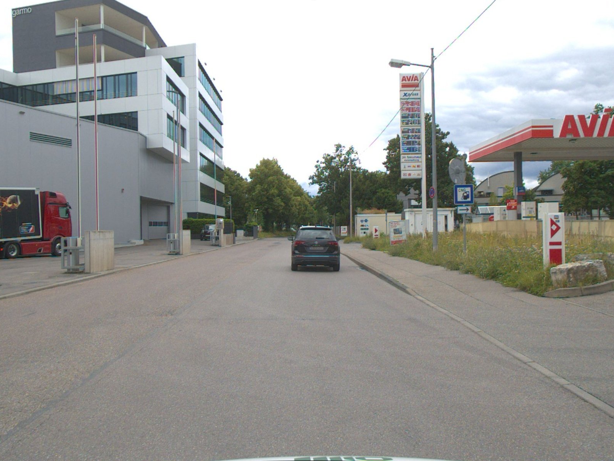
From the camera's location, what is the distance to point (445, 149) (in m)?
70.2

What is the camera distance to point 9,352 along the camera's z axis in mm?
7681

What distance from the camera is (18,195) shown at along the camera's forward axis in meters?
36.0

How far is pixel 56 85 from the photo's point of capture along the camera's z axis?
5993cm

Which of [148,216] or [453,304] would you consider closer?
[453,304]

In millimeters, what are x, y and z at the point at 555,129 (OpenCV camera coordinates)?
(10776, -4184, 26823)

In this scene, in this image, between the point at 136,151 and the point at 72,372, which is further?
the point at 136,151

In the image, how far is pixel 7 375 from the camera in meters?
6.50

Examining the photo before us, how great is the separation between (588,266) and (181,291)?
9137mm

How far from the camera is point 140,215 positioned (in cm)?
5359

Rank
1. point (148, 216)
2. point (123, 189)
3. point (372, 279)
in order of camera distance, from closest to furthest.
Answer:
point (372, 279)
point (123, 189)
point (148, 216)

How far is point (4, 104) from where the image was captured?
40.2 m

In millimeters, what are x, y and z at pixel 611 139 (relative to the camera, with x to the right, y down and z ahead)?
(14674, -4183, 29734)

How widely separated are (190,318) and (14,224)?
29.1 m

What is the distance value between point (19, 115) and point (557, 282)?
38.4m

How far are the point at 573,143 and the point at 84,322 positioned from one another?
2730 centimetres

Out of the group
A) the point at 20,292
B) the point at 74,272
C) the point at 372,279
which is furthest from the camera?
the point at 74,272

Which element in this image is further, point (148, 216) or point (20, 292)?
point (148, 216)

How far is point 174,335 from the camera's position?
879 cm

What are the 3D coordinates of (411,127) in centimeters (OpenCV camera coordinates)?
(630, -587, 3710)

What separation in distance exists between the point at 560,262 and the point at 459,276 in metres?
3.80

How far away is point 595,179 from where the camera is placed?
238 feet

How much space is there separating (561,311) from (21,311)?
967 centimetres
